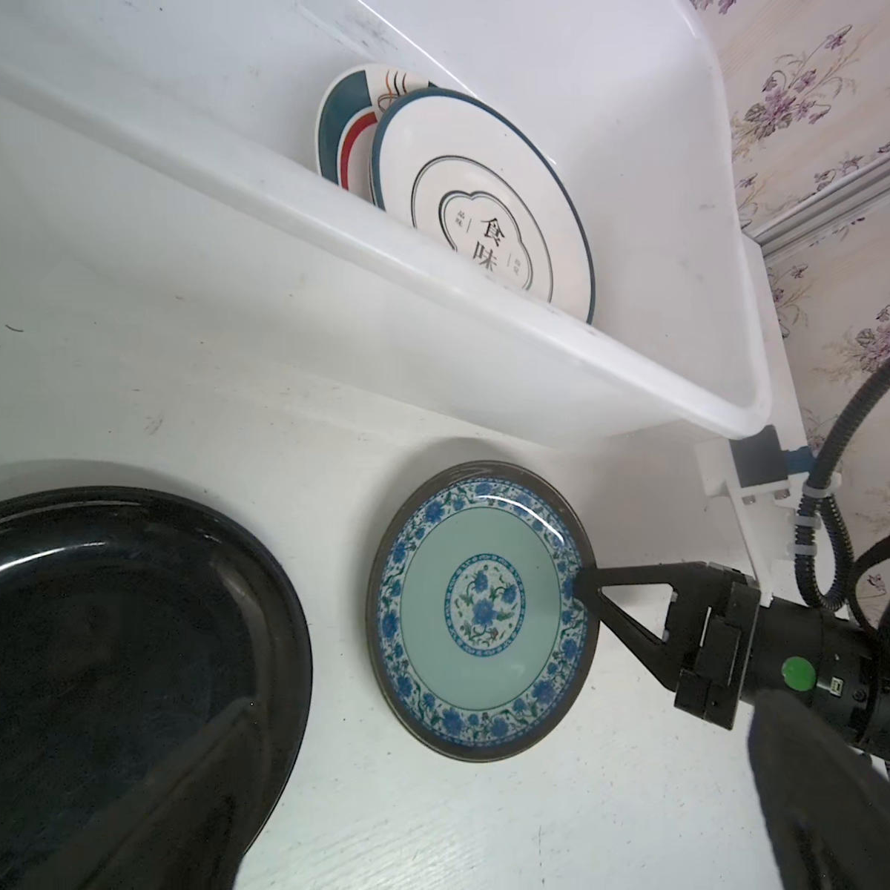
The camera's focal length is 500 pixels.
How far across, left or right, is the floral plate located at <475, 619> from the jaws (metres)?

0.023 m to the left or so.

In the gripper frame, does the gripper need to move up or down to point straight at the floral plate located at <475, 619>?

Go down.

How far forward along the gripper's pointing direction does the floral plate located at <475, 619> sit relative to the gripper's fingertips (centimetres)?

Looks like 15.2 cm.

